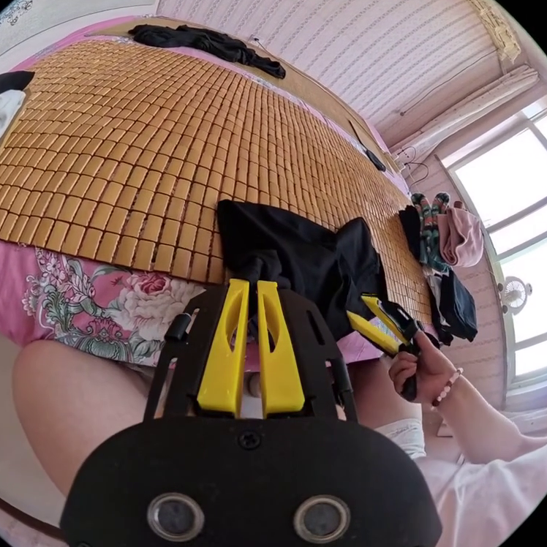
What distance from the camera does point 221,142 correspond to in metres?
0.335

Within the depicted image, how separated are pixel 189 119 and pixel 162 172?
0.169 meters

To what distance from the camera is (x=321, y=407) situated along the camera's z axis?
5.8cm

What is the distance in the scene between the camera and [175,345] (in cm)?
7.4

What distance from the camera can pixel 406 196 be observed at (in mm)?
1076

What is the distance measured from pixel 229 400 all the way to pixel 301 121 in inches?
31.12

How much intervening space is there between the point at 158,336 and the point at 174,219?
0.472 ft

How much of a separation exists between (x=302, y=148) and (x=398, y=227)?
1.666 feet

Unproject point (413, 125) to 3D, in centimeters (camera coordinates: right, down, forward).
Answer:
(137.2, -141.6, 141.8)

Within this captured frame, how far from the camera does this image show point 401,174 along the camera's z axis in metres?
1.252

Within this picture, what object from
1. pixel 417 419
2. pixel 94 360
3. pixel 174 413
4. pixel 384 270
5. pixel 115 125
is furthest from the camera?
pixel 384 270

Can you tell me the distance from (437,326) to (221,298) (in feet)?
3.034

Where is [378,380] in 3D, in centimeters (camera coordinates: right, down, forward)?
(24.4, 24.1, 40.1)

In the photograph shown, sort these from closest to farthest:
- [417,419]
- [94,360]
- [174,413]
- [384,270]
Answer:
[174,413] → [94,360] → [417,419] → [384,270]

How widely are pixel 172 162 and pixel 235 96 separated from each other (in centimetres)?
36.4

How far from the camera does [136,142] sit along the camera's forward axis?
0.232m

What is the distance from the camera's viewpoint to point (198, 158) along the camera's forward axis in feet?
0.947

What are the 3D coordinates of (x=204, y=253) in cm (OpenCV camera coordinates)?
(-8.6, -2.6, 24.7)

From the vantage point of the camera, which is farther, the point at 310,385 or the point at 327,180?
the point at 327,180

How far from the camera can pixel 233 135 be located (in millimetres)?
364

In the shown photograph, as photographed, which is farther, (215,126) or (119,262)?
(215,126)

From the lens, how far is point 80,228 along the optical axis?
16.5 cm

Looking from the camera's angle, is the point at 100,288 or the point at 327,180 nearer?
the point at 100,288
